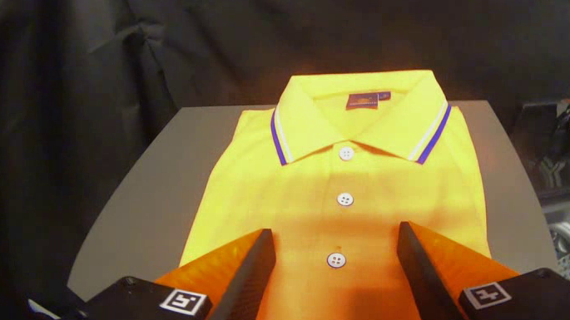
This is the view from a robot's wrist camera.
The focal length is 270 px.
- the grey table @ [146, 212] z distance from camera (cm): 24.1
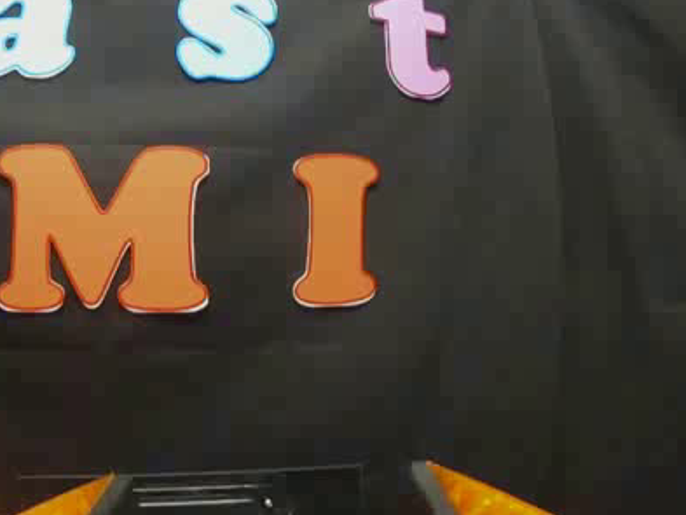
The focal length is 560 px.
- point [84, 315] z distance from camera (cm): 88.3
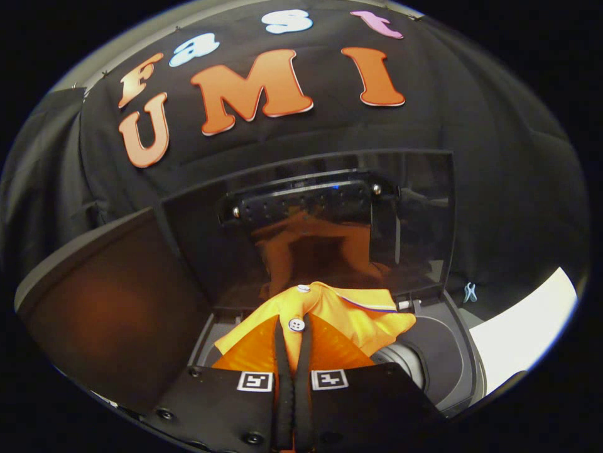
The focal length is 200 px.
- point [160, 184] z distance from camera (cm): 64.6
